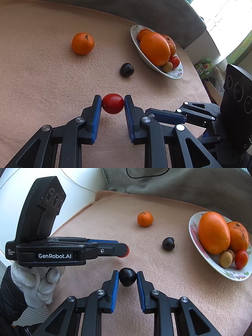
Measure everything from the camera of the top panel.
1. How far does the mandarin near [83, 43] lie from the point of view of this shot?
A) 16.2 centimetres
B) 27.6 centimetres
A
2. Width of the mandarin near [83, 43] please.
A) 0.8 centimetres
B) 1.3 centimetres
C) 2.2 centimetres
D) 3.6 centimetres
D
